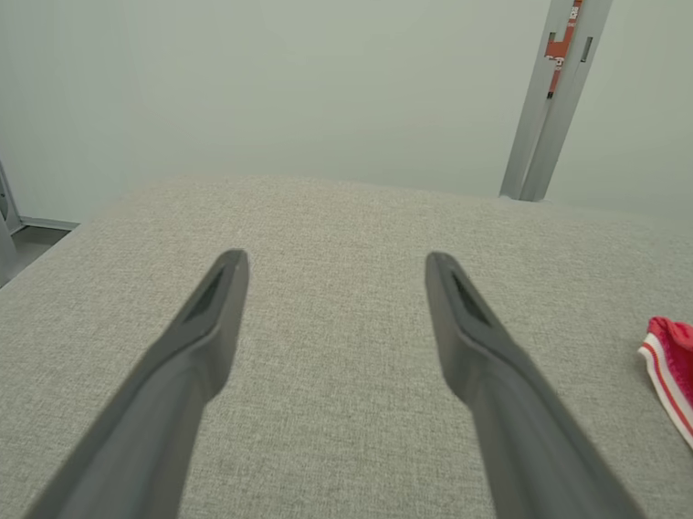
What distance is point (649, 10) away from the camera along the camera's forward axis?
0.602 metres

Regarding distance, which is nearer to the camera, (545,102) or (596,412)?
(596,412)

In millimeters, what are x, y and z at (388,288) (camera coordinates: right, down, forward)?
(29, 20, 309)

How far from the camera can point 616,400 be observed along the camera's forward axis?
0.245 meters

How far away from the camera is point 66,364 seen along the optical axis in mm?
244

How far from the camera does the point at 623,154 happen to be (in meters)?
0.718

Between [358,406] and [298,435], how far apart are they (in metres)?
0.034

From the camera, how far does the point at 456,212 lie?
1.391 feet

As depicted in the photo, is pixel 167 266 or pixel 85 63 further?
pixel 85 63

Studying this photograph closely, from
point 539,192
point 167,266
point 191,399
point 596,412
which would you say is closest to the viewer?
point 191,399

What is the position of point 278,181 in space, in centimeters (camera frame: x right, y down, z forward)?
(-7.1, -8.3, 46.7)

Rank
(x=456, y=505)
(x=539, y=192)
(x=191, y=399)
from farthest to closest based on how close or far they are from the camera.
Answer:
1. (x=539, y=192)
2. (x=456, y=505)
3. (x=191, y=399)

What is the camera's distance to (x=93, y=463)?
0.057 metres

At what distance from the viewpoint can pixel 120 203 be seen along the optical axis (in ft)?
1.400

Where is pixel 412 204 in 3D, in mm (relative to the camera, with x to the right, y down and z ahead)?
(64, -54, 432)

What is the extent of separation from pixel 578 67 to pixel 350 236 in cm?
52.0

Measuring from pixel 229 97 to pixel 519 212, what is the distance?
0.518 meters

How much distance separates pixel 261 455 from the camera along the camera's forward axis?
8.20 inches

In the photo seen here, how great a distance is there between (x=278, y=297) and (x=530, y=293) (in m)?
0.175

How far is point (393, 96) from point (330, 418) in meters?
0.593

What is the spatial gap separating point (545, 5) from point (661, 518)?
2.106 ft

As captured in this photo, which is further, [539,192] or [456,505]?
[539,192]

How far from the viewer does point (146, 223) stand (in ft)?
1.247
